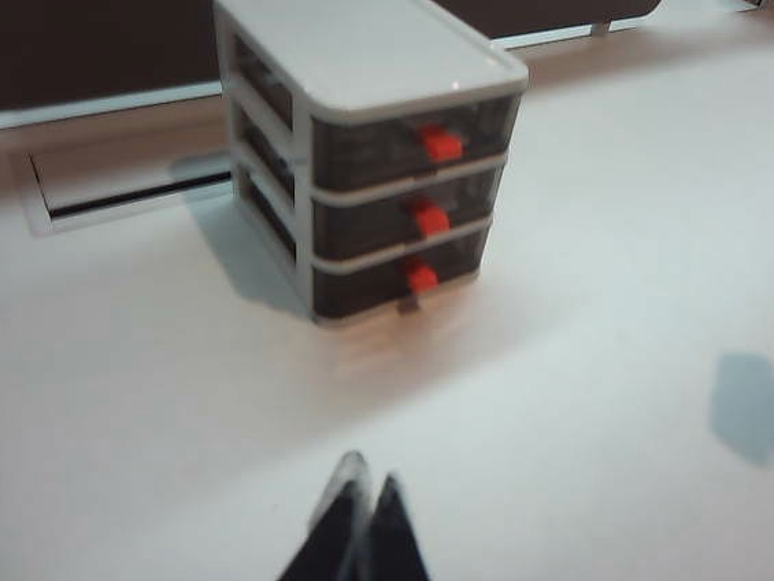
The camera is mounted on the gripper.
The lid lies ahead of the gripper tips, along the gripper axis, by 29 centimetres.
In the eye-in-hand camera, the up/down gap between the gripper's aim and the lid is 1 centimetre up.
